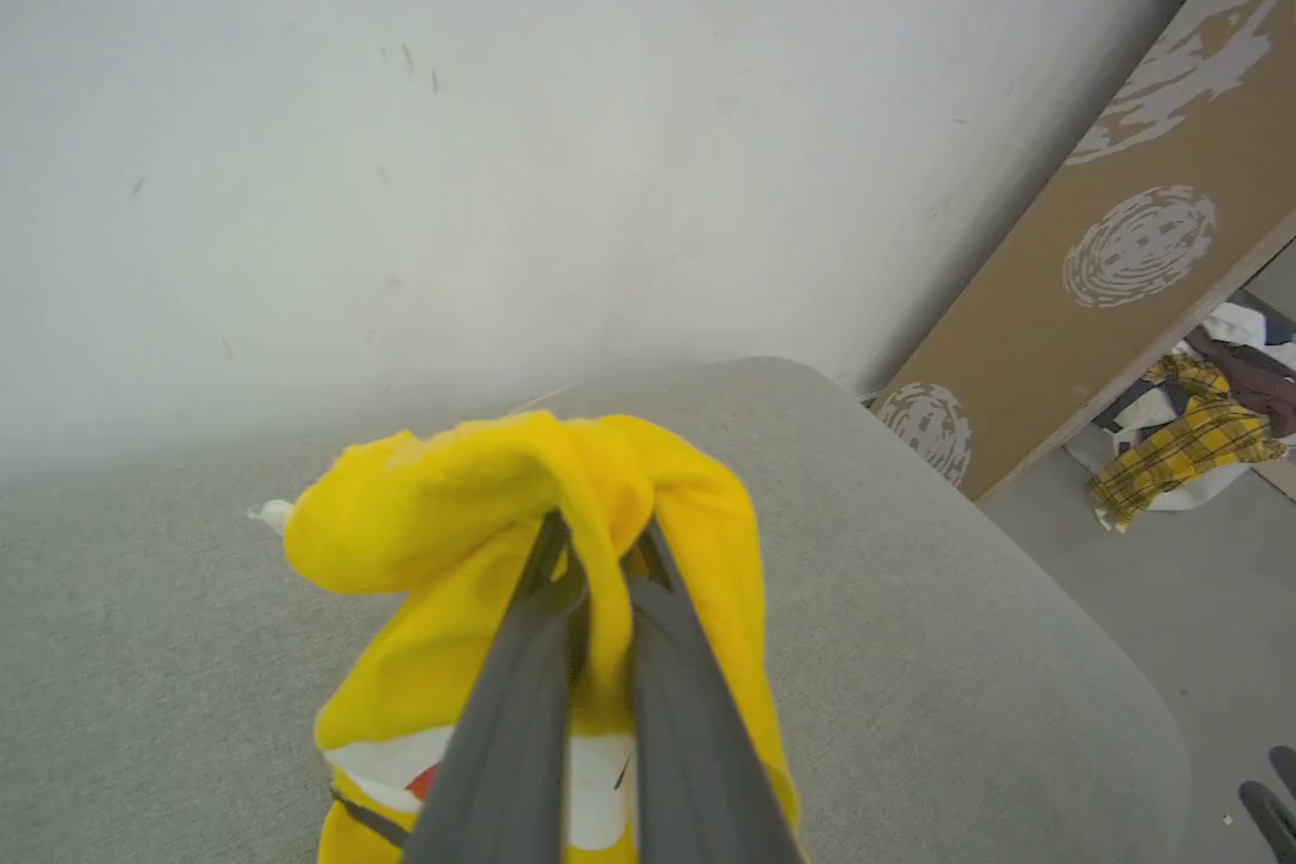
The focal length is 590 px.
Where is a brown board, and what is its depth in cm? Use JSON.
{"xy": [1239, 130], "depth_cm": 57.4}
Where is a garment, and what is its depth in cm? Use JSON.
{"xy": [1217, 436], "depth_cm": 99.4}
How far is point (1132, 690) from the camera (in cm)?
45.1
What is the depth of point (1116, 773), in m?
0.39
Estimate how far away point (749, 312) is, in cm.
72.7
